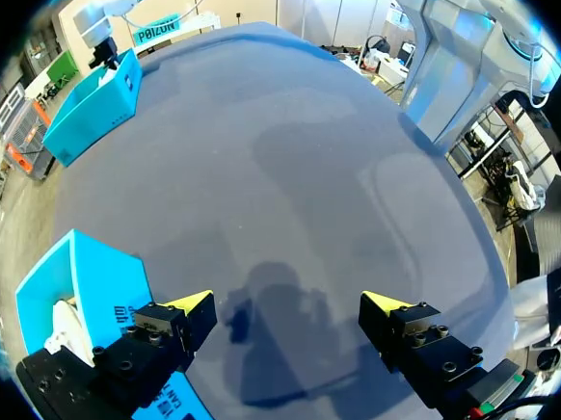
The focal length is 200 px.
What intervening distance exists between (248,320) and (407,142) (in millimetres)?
451

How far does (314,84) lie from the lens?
1.435ft

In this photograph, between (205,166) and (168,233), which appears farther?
(205,166)

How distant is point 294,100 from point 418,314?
446mm

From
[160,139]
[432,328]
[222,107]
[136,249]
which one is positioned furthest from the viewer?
[222,107]

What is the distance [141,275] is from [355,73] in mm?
701

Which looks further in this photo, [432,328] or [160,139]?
[160,139]

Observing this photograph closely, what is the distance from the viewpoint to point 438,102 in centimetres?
50.1

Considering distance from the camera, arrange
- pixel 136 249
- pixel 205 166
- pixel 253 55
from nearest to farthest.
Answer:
pixel 136 249
pixel 205 166
pixel 253 55

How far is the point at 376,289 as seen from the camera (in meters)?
0.246

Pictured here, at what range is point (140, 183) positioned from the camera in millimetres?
315

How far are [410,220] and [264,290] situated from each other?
255 millimetres

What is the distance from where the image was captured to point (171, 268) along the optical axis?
256 mm

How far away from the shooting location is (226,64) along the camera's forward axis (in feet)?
1.629

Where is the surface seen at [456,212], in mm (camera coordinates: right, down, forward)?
(352, 1, 296)

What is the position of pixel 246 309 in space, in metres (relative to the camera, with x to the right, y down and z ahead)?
(-0.045, 0.127, 0.237)

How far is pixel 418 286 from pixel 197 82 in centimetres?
68.2

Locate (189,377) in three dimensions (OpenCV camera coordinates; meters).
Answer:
(-0.130, 0.229, 0.189)

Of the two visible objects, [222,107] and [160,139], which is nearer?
[160,139]

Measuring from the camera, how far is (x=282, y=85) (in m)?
0.432

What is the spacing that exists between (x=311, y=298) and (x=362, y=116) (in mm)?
381

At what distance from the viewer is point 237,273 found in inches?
10.09

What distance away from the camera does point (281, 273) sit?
25.7 cm
